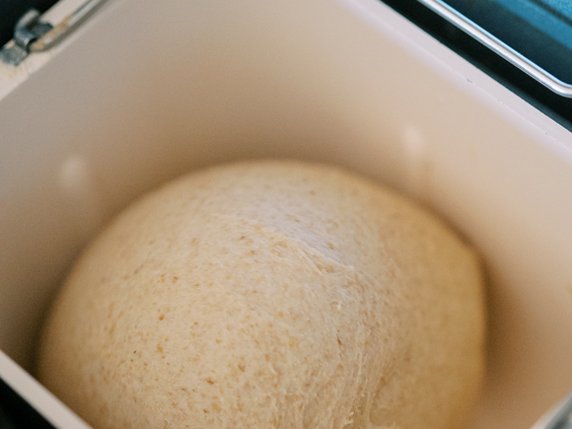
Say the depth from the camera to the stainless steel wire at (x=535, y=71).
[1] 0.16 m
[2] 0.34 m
[2] 0.34 m
